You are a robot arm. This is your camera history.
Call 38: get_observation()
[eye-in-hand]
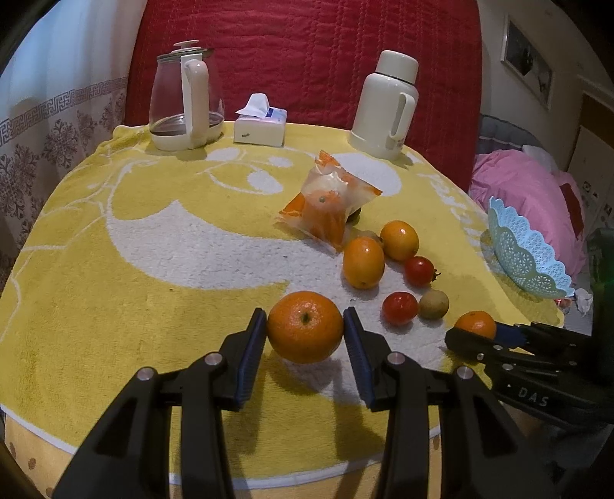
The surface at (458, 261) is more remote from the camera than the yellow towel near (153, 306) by 10 centimeters.
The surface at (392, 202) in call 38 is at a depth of 32 centimeters.
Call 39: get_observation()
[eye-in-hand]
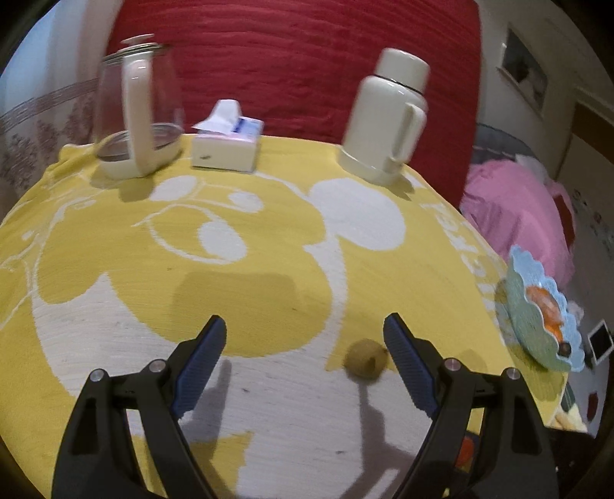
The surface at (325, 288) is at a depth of 20 centimeters.
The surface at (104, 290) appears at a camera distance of 14 centimeters.
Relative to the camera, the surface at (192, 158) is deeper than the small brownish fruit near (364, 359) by 15 centimeters.
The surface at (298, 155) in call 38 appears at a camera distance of 37 centimeters.
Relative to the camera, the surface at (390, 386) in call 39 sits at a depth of 14 centimeters.
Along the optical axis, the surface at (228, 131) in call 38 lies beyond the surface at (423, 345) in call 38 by 27 centimeters.
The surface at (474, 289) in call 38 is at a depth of 22 centimeters.
